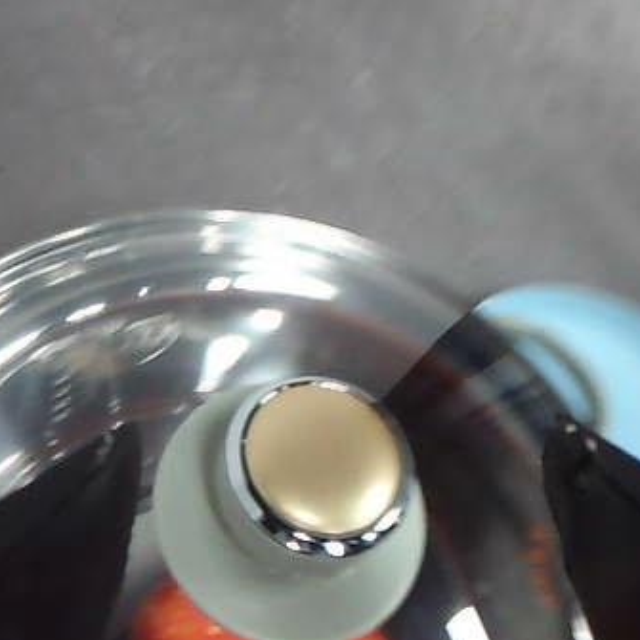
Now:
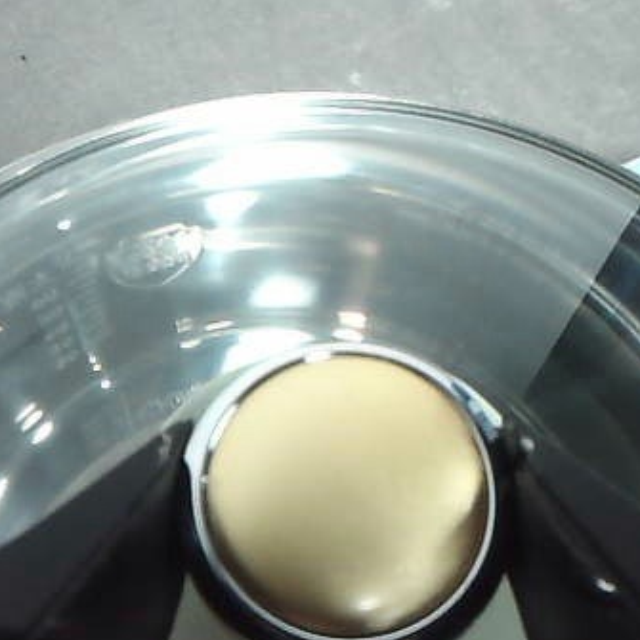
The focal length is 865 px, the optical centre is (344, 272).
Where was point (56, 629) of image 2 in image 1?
on the gripper
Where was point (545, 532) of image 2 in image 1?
on the gripper
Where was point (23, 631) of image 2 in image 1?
on the gripper
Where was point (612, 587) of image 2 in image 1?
on the gripper
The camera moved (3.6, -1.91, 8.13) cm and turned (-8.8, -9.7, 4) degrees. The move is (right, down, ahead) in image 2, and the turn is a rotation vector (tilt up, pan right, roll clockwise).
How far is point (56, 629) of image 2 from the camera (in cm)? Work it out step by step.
Match in image 1: it moves with the camera, so can't triangulate
Depth by eye ≈ 7.9 cm
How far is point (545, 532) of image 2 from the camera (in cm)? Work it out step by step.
Match in image 1: it moves with the camera, so can't triangulate
Depth by eye ≈ 10.1 cm
